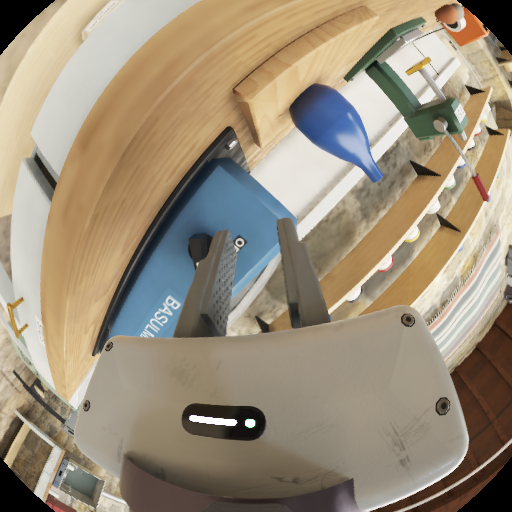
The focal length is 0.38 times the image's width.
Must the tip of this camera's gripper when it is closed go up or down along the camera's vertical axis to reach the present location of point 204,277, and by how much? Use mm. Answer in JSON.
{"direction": "down", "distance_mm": 31}

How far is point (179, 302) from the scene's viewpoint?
0.678 ft

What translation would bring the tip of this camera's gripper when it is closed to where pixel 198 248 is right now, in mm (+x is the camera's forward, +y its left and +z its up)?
(11, 47, -14)

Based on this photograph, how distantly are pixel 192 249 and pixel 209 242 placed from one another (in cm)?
2.2

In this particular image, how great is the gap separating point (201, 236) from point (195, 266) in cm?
2.6

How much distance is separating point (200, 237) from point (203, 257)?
0.019 meters

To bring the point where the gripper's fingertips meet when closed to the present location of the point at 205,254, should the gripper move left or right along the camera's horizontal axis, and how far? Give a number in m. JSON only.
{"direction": "left", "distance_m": 0.045}

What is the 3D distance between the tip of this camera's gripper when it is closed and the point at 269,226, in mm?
35

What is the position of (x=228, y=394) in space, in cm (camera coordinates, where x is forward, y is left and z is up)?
(3.6, 0.6, -3.1)

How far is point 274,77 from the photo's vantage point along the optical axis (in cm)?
8.8

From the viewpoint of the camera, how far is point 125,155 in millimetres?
68

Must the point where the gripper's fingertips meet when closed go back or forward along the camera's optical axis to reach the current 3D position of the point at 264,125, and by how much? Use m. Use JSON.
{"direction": "forward", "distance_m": 0.030}

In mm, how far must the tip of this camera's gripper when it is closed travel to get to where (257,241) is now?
38

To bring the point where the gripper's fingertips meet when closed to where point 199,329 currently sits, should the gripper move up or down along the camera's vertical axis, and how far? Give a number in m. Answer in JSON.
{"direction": "down", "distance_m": 0.049}

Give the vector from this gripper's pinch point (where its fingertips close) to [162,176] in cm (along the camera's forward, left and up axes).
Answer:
(-2.1, 6.8, 3.8)

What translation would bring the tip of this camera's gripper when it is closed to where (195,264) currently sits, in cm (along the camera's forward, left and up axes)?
(1.6, 5.1, -2.7)

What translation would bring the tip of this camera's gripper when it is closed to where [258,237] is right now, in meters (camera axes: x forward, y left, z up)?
(0.036, -0.002, -0.003)

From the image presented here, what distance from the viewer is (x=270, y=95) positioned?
0.106 m

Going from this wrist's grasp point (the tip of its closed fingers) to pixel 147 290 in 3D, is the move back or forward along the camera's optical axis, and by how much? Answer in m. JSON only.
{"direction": "forward", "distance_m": 0.058}

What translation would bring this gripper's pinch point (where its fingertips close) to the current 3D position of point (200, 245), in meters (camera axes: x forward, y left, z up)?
(0.010, 0.045, -0.012)
